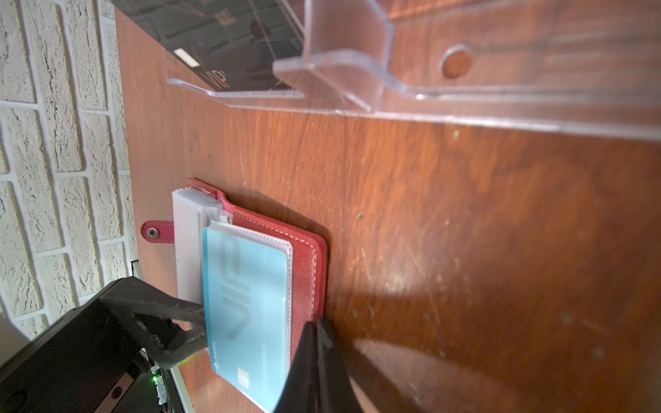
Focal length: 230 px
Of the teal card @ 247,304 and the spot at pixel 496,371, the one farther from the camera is the teal card @ 247,304.
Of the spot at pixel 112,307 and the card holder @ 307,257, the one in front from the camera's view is the card holder @ 307,257.
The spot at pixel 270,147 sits 0.110 m from the camera.
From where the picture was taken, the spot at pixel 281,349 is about 0.105 m away.
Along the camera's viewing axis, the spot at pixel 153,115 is 0.266 m out.
